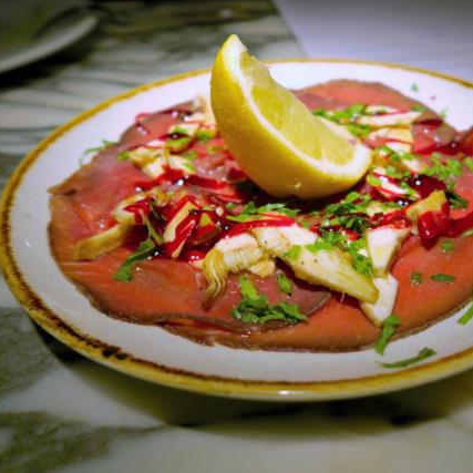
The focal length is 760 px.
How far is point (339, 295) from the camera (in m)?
0.270
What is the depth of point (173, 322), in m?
0.257
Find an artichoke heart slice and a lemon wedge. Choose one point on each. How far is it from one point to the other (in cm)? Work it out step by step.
Artichoke heart slice: at (316, 261), depth ≈ 27.0 cm
Lemon wedge: at (278, 131), depth ≈ 29.7 cm
Offset in the image plane ≈ 5.2 cm
Depth offset = 29.7 - 27.0 = 2.7 cm
Distance = √(offset in the image plane² + depth offset²) = √(5.2² + 2.7²) = 5.9 cm
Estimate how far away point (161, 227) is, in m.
0.300
